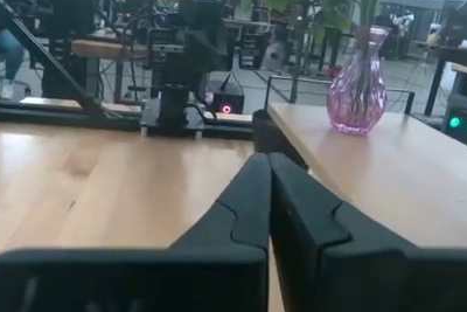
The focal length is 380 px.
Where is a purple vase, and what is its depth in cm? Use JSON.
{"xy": [355, 103], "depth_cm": 39.0}
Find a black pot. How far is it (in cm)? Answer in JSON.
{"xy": [270, 140], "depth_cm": 57.5}
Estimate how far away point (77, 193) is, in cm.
49.3
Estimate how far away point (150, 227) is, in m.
0.442
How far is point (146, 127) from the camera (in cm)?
72.6
